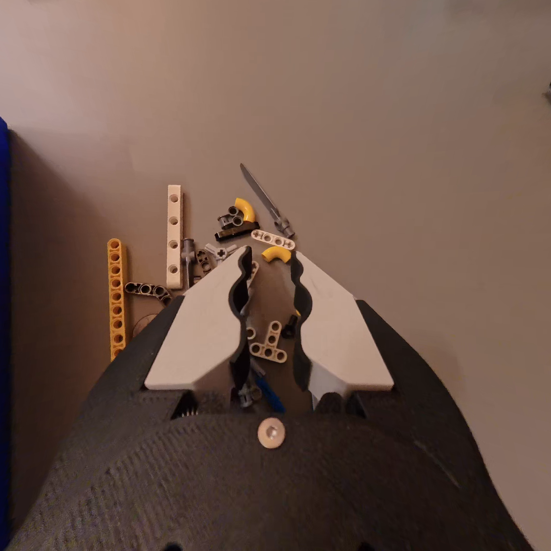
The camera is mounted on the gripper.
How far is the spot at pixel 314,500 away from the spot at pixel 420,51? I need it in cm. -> 35.7 centimetres
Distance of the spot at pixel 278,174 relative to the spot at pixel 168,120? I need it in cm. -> 9.1 centimetres
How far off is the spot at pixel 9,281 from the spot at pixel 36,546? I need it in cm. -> 15.4 centimetres
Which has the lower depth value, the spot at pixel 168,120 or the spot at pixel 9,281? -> the spot at pixel 9,281
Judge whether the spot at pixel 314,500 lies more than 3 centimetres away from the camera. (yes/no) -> yes
